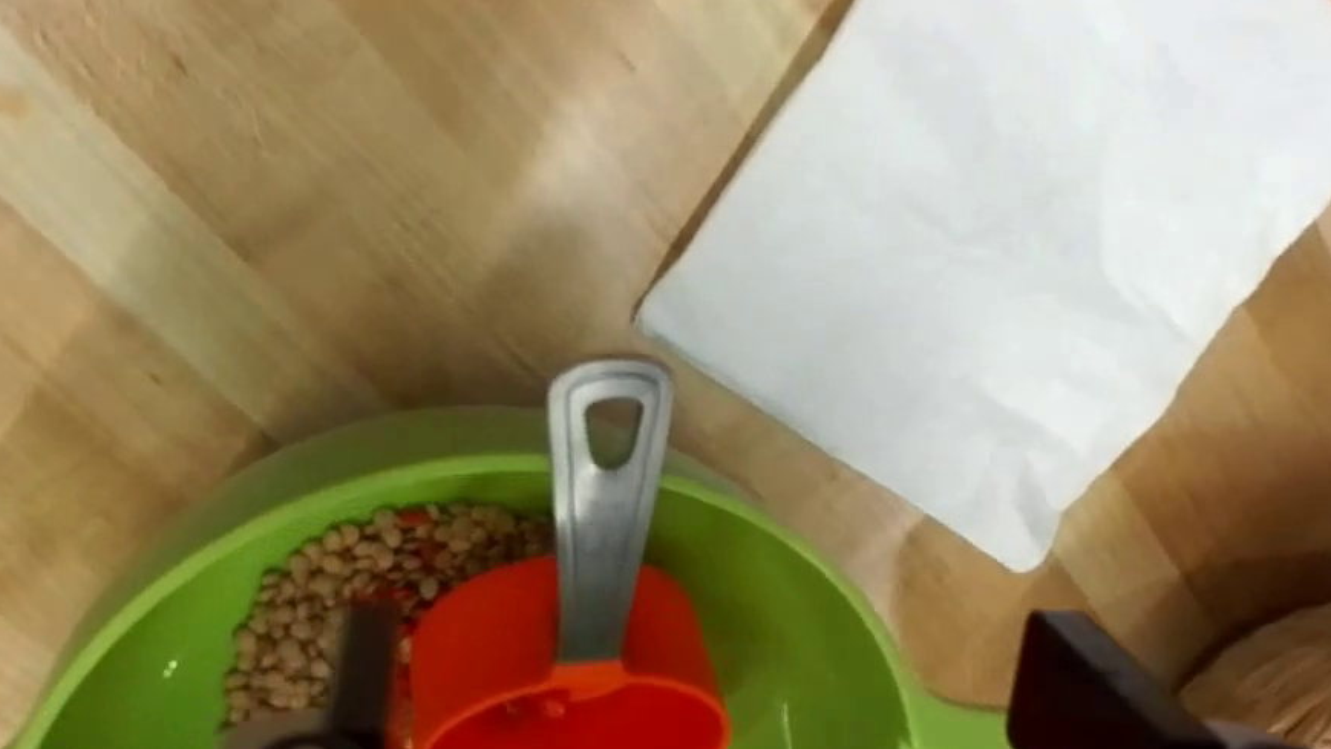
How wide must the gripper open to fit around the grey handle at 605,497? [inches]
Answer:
0.7 in
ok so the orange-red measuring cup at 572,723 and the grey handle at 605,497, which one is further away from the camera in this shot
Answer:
the orange-red measuring cup
